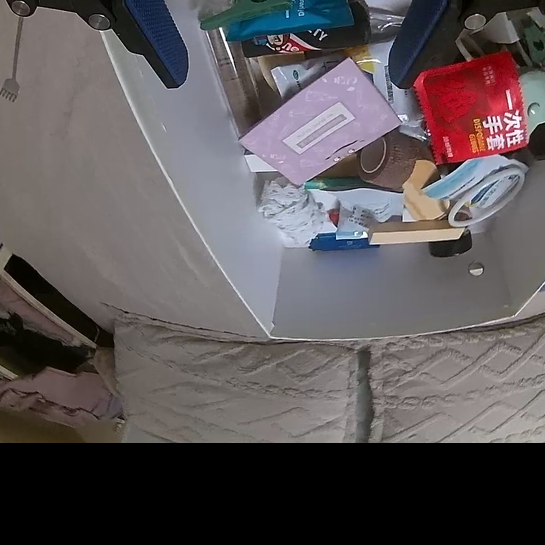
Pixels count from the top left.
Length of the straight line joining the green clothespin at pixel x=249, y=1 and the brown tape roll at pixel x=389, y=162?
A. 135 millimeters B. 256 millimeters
A
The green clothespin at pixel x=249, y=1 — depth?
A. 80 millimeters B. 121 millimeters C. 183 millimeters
B
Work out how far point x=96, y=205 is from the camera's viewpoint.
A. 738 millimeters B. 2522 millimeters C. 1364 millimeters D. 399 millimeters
D
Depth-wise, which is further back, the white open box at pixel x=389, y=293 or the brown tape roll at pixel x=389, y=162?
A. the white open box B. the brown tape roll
A
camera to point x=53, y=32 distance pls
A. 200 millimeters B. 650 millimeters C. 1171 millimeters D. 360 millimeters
A
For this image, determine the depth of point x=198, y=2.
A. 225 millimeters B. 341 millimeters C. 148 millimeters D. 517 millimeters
C
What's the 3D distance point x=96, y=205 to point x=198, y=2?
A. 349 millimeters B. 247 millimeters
A
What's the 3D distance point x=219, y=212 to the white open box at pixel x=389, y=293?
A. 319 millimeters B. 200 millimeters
B
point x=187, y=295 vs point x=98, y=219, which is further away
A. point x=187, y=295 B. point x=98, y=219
A
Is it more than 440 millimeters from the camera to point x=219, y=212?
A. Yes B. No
B
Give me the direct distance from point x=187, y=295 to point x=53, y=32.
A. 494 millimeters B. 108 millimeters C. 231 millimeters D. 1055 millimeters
A
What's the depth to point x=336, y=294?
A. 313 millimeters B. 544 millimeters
A
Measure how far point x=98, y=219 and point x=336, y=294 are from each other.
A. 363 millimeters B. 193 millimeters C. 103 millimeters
A
